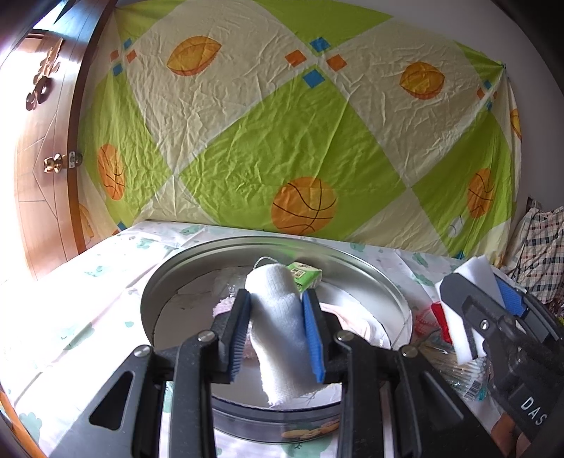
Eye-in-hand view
[INFO] the point at x=294, y=186 / the point at x=361, y=226 distance (metres): 0.194
[INFO] distant one of the point at x=294, y=186, the point at x=234, y=257: point at x=294, y=186
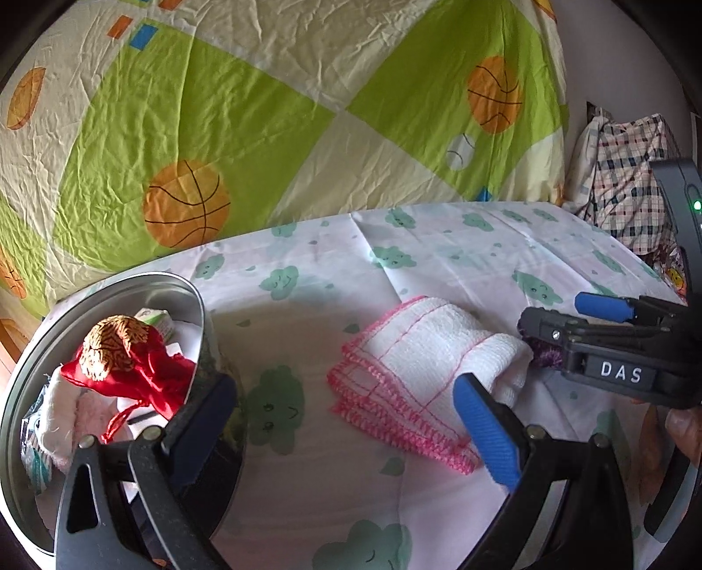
[INFO] the point at x=487, y=508 / the point at x=432, y=102 distance (metres): 0.488
[INFO] distant one of the point at x=432, y=102, the point at x=487, y=508: point at x=432, y=102
